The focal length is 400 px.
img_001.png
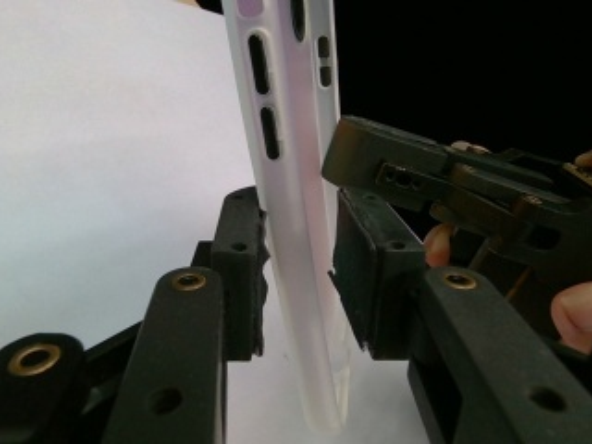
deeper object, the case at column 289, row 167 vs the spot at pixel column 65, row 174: the spot at pixel column 65, row 174
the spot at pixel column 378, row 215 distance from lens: 3.9 inches
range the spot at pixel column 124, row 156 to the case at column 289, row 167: 8.2 inches
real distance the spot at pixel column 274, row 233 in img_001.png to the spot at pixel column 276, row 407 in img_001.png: 6.4 inches
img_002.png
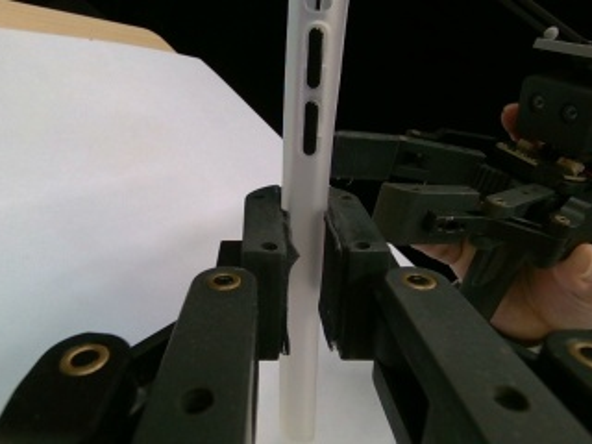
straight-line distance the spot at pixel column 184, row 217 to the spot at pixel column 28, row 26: 11.4 inches
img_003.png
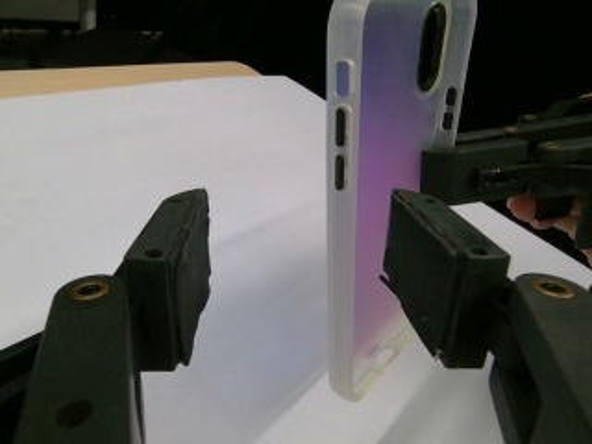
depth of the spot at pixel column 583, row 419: 1.9 inches
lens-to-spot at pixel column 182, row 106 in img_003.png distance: 17.3 inches
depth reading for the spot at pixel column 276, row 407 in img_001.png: 9.2 inches
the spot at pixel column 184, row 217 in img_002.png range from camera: 13.1 inches
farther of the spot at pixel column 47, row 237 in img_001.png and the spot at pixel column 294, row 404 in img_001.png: the spot at pixel column 294, row 404 in img_001.png
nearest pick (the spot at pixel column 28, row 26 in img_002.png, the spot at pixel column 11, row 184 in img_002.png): the spot at pixel column 11, row 184 in img_002.png
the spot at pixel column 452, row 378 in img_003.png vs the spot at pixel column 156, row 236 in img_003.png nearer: the spot at pixel column 156, row 236 in img_003.png
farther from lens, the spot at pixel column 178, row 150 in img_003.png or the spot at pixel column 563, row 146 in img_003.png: the spot at pixel column 178, row 150 in img_003.png
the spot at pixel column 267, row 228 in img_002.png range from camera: 3.5 inches
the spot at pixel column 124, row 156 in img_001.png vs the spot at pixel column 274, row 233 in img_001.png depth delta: 6.4 inches
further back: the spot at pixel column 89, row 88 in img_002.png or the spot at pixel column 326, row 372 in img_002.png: the spot at pixel column 89, row 88 in img_002.png
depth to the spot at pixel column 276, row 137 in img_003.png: 17.8 inches
